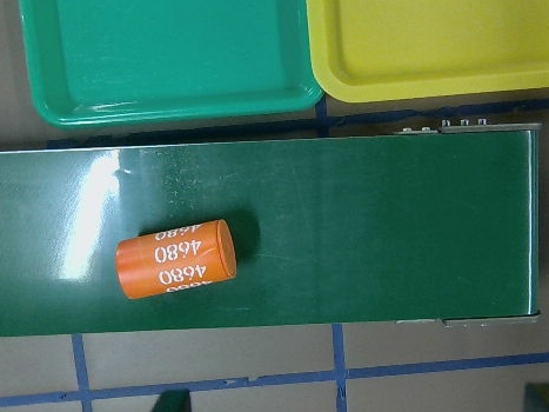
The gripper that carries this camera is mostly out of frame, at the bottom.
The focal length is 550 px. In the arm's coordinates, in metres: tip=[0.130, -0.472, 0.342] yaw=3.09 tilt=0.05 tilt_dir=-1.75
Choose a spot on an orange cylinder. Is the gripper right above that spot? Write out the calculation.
Orange cylinder: pixel (195, 254)
Going straight down, the gripper lands at: (328, 253)
Error right in the image ≈ -0.099 m
Error up in the image ≈ 0.006 m
Image right, in the arm's axes = (cos(yaw), sin(yaw)) = (cos(3.09), sin(3.09)) = (-0.999, 0.052)
Image up, in the arm's axes = (-sin(yaw), cos(yaw)) = (-0.052, -0.999)
Move = error right × image right + error up × image up = -0.099 × (-0.999, 0.052) + 0.006 × (-0.052, -0.999) = (0.099, -0.011) m
New position = tip + move = (0.130, -0.472) + (0.099, -0.011) = (0.229, -0.483) m
Distance to move = √(0.099² + (-0.011)²) = 0.100 m
Lined up (within 0.02 m)? 0.100 ≥ 0.02, so no
